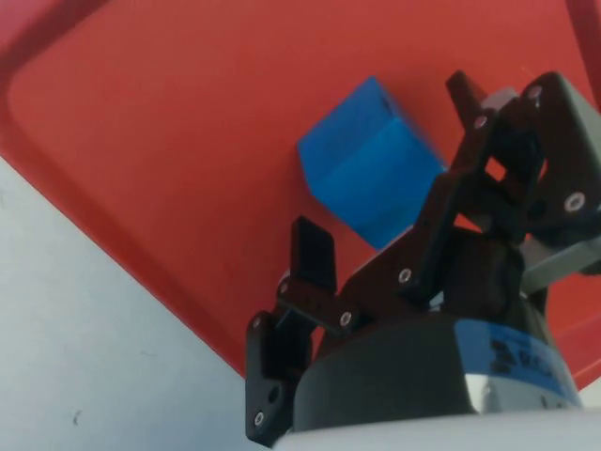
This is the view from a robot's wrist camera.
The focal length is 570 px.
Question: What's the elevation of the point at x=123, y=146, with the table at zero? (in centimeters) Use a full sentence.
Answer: Measured up from the table, the point at x=123, y=146 is at 0.0 centimetres.

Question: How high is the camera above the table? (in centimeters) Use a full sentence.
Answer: The camera is 25.5 centimetres above the table.

